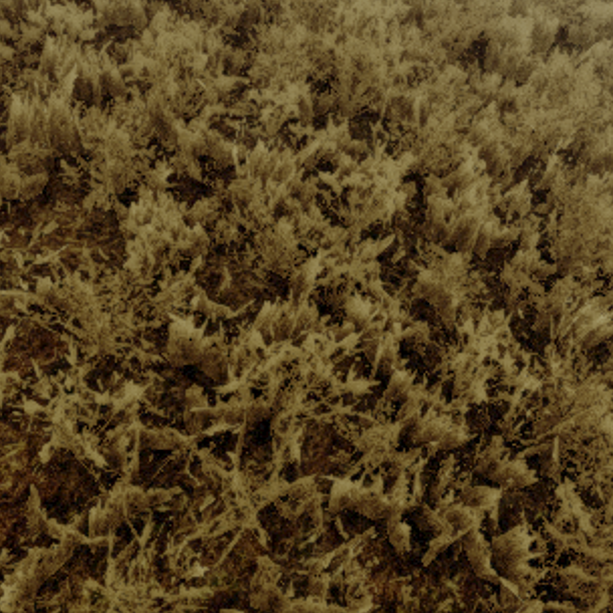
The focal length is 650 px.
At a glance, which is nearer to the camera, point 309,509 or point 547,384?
point 309,509

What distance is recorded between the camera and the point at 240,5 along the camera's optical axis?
4397 mm

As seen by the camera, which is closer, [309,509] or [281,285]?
[309,509]

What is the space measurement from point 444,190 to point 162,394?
6.27 ft

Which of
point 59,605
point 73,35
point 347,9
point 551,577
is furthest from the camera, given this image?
point 347,9

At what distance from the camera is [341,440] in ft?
10.8

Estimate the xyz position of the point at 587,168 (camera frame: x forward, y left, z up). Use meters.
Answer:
(4.46, -2.11, 1.02)

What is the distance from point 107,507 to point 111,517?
0.12 m

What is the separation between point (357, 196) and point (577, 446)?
175 cm

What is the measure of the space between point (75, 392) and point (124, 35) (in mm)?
2609

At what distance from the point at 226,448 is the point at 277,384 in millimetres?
420

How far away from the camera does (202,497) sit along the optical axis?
10.1ft

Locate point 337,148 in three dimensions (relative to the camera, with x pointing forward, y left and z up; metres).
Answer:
(4.10, -0.21, 1.03)

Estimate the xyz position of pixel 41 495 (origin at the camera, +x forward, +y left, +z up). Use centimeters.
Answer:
(300, 100, -70)

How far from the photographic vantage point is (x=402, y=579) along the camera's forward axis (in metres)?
3.04

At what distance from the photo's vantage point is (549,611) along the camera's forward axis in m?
3.08

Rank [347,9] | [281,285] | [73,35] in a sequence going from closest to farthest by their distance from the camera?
[281,285] → [73,35] → [347,9]

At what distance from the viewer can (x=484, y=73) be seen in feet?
16.0

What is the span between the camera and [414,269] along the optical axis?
3863 millimetres

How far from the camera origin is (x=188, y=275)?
3.31m

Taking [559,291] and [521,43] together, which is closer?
[559,291]

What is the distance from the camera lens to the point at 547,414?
129 inches

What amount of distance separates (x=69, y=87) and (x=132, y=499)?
2.17m
